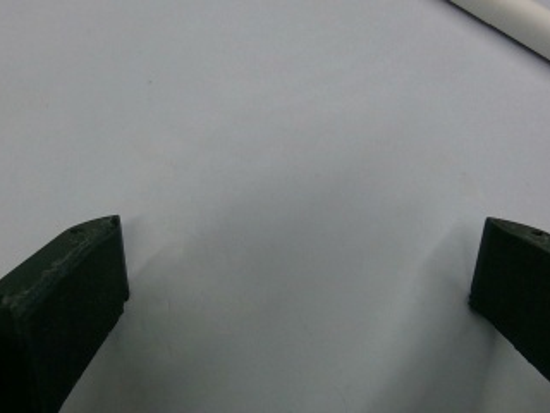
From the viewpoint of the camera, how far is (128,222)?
0.363ft

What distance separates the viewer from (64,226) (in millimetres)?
109

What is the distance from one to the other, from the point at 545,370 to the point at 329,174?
7.2 cm

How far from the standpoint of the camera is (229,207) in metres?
0.113

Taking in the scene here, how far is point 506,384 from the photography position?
0.309ft

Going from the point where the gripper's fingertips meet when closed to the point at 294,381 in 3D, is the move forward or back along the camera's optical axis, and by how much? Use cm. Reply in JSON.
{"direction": "back", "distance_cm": 2.1}

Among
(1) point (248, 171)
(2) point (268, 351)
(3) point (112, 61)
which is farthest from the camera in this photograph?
(3) point (112, 61)

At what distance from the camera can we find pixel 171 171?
0.119 meters

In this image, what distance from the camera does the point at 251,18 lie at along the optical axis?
15.2 cm

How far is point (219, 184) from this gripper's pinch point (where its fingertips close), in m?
0.029

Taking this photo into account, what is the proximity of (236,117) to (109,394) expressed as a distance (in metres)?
0.090

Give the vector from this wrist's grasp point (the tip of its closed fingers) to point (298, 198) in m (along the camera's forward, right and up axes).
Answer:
(0.002, 0.000, 0.010)

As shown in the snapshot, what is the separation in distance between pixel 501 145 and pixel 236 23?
0.109 meters

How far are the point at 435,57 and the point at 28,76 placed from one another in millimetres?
154

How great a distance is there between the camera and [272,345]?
9.7 cm

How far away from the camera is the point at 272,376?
0.093 metres

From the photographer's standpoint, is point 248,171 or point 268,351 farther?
point 248,171

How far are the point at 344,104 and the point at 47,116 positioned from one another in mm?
104

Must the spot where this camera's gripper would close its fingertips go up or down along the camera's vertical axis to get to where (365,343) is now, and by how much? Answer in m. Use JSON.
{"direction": "down", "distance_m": 0.028}

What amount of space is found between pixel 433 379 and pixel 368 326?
0.020 meters

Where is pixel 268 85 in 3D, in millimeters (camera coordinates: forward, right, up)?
(136, -2, 44)

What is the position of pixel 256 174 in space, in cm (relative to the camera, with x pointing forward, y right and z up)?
(11.9, -0.6, 1.0)

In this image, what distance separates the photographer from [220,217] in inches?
4.40

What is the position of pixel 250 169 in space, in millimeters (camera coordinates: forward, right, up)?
(120, -8, 12)

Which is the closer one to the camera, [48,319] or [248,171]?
[48,319]

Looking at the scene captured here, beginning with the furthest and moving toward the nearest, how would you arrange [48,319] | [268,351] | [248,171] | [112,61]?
[112,61], [248,171], [268,351], [48,319]
